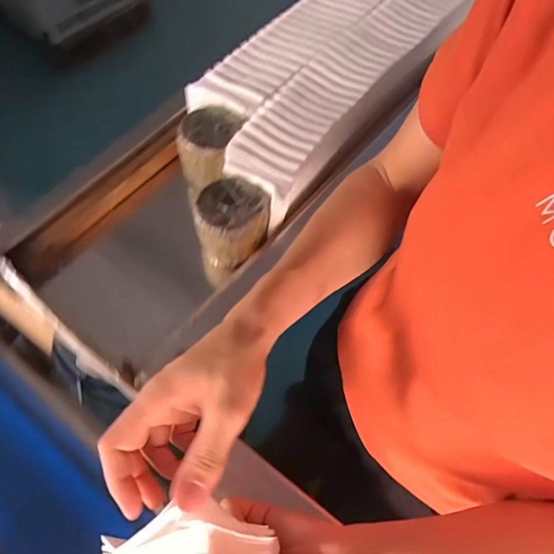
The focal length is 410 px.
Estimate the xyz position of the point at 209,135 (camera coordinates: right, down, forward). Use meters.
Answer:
(-0.090, -0.181, 0.547)

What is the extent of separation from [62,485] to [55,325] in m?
0.192

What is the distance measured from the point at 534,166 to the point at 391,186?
161mm

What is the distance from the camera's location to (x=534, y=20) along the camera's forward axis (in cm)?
23.5

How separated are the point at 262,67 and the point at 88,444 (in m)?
0.541

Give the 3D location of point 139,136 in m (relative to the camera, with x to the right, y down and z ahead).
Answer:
(-0.193, -0.192, 0.578)

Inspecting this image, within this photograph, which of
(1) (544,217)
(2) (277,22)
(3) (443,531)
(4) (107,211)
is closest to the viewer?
(1) (544,217)

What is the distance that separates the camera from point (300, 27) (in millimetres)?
630

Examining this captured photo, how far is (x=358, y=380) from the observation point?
0.442 meters

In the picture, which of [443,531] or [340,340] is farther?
[340,340]

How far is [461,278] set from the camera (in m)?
0.262

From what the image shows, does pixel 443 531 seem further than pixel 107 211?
No

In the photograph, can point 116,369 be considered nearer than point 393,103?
Yes

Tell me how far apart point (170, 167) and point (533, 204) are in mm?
511

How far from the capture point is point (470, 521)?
0.330 m

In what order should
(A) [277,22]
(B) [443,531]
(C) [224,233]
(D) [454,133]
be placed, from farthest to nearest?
(A) [277,22] > (C) [224,233] > (B) [443,531] > (D) [454,133]

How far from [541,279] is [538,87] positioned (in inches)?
4.01

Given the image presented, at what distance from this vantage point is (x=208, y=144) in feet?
1.770

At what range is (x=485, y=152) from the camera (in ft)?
0.847

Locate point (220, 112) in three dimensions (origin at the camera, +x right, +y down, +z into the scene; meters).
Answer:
(-0.076, -0.215, 0.563)

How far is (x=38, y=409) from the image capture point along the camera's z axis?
0.474 metres

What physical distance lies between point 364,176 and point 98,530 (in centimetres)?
46.5

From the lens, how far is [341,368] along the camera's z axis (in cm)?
51.1
